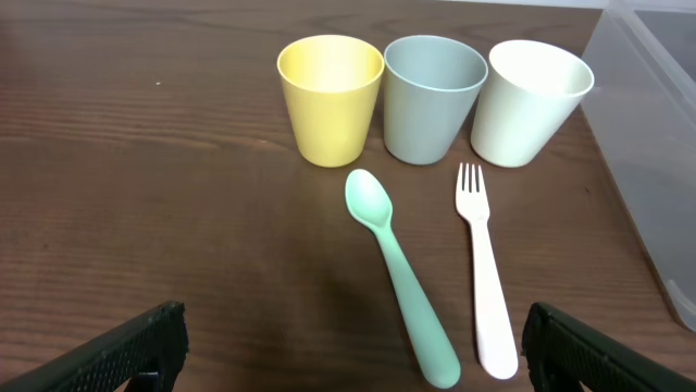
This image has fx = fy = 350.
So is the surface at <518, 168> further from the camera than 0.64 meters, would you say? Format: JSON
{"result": false}
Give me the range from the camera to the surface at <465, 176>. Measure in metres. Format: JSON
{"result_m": 0.29}
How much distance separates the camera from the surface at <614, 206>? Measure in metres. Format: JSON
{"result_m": 0.29}
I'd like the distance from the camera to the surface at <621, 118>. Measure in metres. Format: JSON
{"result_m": 0.31}
